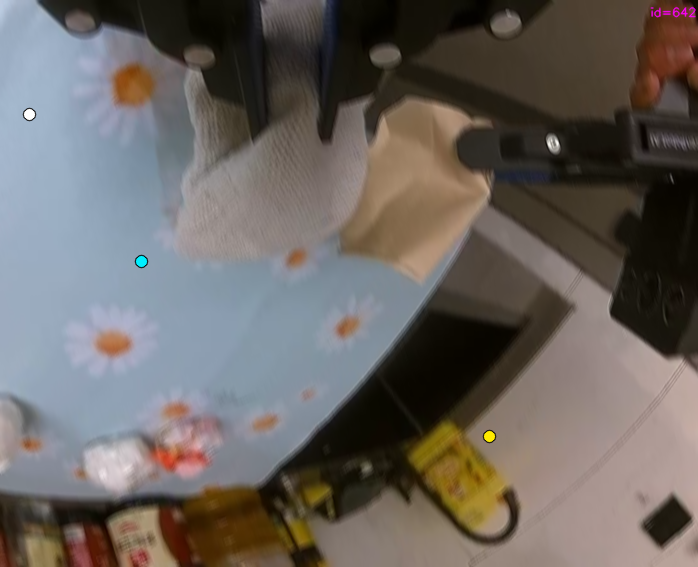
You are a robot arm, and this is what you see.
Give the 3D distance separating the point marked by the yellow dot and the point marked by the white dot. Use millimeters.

approximately 883 mm

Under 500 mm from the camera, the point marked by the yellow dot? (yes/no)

no

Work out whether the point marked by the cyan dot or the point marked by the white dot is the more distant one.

the point marked by the cyan dot

